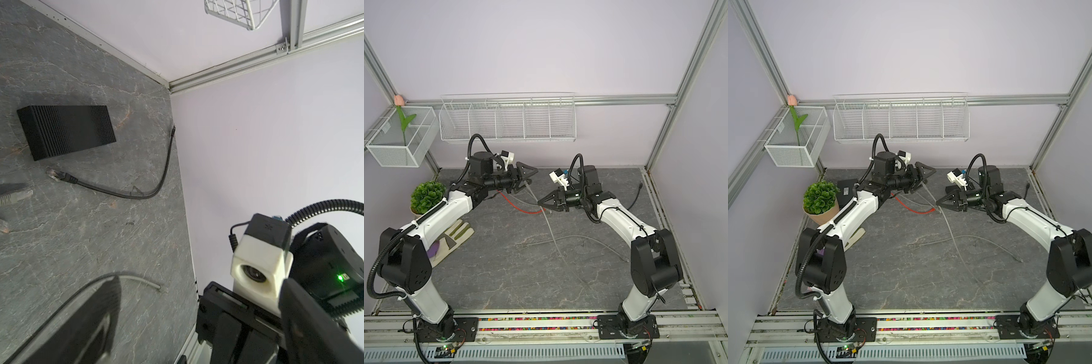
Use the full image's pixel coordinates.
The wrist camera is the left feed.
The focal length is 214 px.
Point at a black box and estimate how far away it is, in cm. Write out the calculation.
Location: (67, 132)
Edges: (25, 135), (109, 116)
Span in pixels = √((109 − 25)² + (135 − 116)²) = 86 px
Actual span ≈ 13.8 cm
Depth = focal length × actual span / span in pixels = 214 × 13.8 / 86 = 34.3 cm
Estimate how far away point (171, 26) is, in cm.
47.9
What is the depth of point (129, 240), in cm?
44.9
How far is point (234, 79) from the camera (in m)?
0.69
